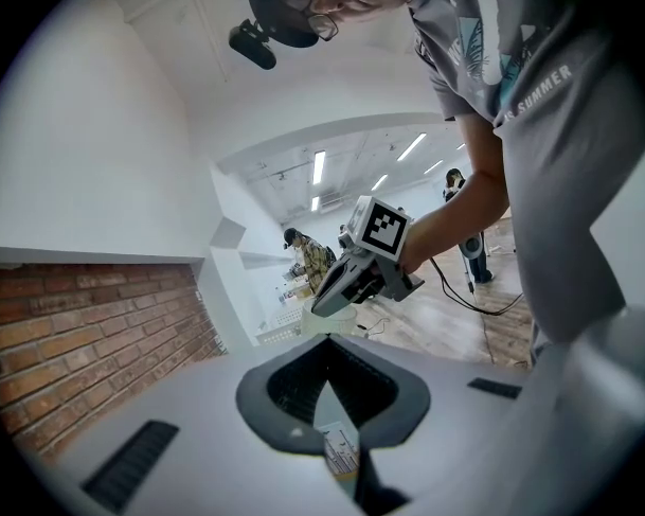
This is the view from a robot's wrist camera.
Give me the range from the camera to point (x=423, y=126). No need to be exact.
Looks like 280 centimeters.

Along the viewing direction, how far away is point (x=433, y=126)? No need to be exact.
It's about 280 centimeters away.

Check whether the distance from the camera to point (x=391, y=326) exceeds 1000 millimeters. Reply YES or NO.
YES

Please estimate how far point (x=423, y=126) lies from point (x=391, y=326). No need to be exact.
Close to 445 centimeters.

